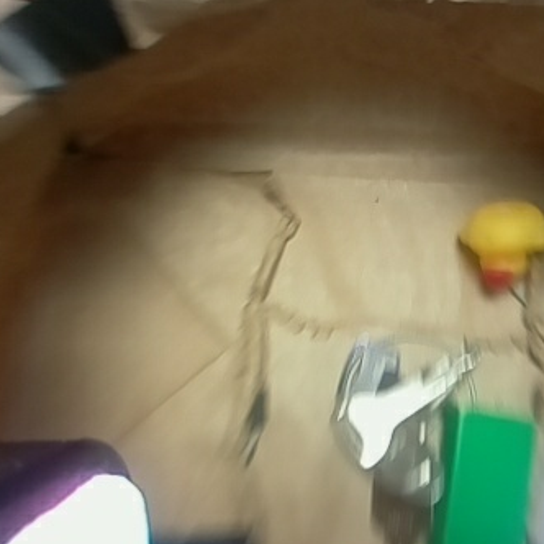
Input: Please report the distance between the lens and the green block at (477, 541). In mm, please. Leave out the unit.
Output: 181
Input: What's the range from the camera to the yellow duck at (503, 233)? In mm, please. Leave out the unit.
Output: 200
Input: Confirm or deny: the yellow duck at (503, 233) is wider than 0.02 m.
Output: Yes.
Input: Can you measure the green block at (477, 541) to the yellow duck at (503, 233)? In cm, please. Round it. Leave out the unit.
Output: 11
